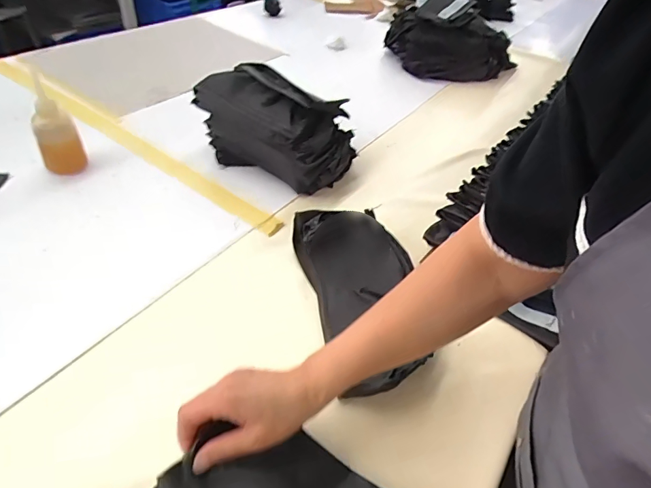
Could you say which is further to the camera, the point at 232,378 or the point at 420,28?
the point at 420,28

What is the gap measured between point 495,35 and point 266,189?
2.846 ft

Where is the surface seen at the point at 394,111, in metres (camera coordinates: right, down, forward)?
(0.210, -0.402, 1.255)

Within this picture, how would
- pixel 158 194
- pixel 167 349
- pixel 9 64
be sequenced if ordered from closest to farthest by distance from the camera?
1. pixel 167 349
2. pixel 158 194
3. pixel 9 64

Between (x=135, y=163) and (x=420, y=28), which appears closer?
(x=135, y=163)

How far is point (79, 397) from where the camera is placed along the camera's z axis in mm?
455

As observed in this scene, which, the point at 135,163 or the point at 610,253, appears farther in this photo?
the point at 135,163

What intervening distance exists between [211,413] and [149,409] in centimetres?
17.3

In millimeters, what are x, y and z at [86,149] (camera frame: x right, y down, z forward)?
(-418, -165, 722)

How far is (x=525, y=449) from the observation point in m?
0.383

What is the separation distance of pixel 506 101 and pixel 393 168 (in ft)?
1.602

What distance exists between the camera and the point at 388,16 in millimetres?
1465

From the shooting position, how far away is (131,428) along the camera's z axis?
18.52 inches

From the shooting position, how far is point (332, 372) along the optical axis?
0.375 metres

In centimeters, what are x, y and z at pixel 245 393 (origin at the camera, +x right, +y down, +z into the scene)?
(-7.1, 13.2, 36.4)

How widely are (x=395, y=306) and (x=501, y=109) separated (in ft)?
2.935

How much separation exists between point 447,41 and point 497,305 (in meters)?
0.983

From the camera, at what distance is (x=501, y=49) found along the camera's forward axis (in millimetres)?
1165

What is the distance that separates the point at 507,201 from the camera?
294mm

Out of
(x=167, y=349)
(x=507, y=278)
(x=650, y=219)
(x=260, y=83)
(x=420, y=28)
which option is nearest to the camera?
(x=650, y=219)

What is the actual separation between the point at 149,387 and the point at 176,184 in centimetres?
32.7

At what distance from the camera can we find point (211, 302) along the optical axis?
0.555 meters

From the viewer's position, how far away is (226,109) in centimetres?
70.6
